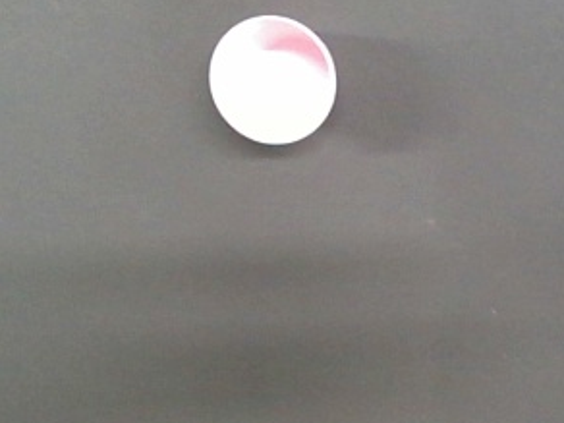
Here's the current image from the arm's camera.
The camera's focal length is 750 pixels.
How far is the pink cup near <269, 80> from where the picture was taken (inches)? 20.4
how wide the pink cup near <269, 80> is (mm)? 85
